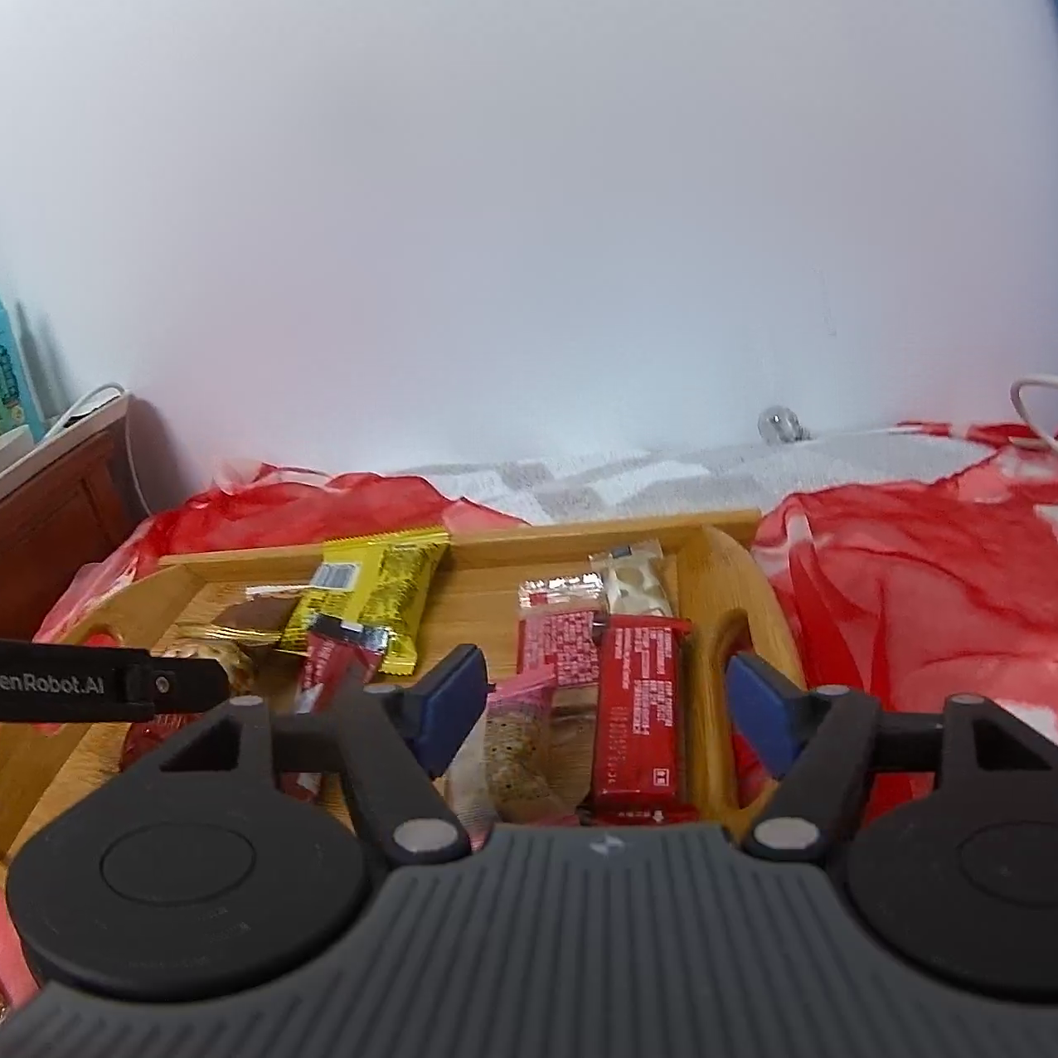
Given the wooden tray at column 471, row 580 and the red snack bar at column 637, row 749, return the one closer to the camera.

The red snack bar.

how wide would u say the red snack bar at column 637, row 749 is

2.5 centimeters.

